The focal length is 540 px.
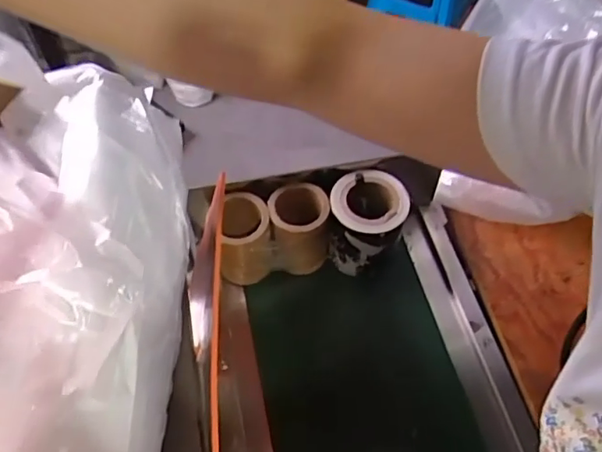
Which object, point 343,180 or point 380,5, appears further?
point 380,5

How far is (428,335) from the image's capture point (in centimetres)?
94.5

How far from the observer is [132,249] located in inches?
18.24

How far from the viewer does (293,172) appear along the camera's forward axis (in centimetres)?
86.4

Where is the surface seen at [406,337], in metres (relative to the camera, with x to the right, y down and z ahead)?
(0.182, 0.192, 0.932)

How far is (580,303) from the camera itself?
3.021 feet

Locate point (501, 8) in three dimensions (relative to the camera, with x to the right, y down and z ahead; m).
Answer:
(0.279, -0.303, 0.750)

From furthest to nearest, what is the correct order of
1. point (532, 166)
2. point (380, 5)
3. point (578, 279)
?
point (380, 5), point (578, 279), point (532, 166)

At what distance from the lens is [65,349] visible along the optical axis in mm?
399

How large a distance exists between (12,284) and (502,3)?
70.4 cm

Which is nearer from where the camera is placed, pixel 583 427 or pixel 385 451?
pixel 583 427

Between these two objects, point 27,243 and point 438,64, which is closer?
point 438,64

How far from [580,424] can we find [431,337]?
0.664m

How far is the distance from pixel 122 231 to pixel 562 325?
73.4cm

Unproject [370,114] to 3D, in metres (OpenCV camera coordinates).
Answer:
(0.040, -0.066, 0.317)

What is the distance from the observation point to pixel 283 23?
11.77 inches

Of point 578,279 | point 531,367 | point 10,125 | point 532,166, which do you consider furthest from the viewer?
point 578,279

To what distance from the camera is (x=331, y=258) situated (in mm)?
938

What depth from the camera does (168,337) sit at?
453 millimetres

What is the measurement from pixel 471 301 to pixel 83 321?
2.128 feet

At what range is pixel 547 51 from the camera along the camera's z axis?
0.277 m

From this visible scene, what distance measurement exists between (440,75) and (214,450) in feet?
2.016
